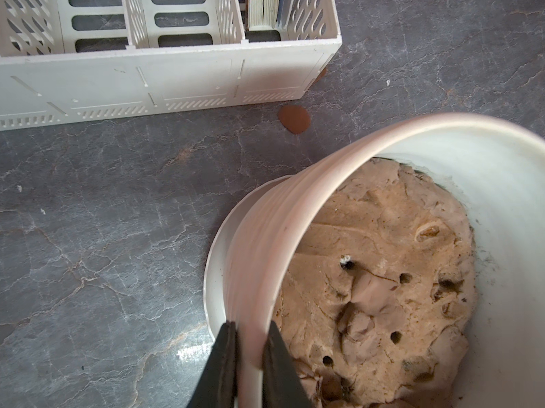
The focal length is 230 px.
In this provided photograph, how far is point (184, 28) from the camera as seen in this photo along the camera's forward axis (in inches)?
9.44

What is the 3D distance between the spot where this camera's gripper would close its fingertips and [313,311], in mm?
52

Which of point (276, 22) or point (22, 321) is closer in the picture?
point (22, 321)

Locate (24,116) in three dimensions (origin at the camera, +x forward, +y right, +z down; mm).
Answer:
(179, -218, -73)

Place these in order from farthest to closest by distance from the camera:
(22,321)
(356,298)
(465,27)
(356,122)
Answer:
(465,27) → (356,122) → (22,321) → (356,298)

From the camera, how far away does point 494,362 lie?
153 mm

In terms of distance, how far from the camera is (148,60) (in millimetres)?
155

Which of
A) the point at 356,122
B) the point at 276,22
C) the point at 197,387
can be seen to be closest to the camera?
the point at 197,387

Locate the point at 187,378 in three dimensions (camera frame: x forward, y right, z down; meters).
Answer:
(0.225, -0.087, 0.167)

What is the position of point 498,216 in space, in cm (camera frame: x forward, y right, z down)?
(14.6, 12.9, 0.7)

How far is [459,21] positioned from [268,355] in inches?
18.87

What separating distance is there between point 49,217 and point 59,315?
8.7 cm

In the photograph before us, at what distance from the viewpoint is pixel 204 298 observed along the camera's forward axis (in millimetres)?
231

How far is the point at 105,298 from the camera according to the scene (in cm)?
20.8

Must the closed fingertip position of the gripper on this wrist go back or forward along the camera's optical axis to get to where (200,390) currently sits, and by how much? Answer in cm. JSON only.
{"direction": "back", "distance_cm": 3.5}

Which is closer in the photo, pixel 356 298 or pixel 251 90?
pixel 356 298

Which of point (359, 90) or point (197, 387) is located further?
point (359, 90)

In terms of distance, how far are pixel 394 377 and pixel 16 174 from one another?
0.341m

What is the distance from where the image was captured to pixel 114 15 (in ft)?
0.726

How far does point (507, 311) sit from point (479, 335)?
2.1 cm

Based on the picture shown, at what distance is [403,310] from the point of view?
0.478 ft

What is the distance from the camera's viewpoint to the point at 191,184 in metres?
0.237

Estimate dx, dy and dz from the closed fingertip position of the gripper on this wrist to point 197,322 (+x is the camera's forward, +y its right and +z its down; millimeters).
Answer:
(136, -68, 65)

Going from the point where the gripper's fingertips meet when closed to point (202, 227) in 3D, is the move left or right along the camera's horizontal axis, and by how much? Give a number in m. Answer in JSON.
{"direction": "left", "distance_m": 0.065}

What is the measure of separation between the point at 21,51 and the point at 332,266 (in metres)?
0.258

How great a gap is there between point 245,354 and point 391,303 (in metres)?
0.105

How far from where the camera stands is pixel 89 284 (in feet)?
0.671
